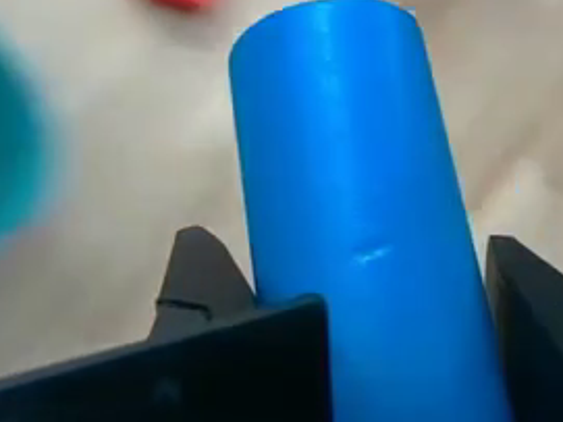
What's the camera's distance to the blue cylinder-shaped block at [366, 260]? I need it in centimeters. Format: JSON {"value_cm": 8.1}
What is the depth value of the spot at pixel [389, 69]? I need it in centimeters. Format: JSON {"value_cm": 9.0}
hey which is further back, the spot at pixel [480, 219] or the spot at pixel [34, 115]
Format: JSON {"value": "spot at pixel [480, 219]"}
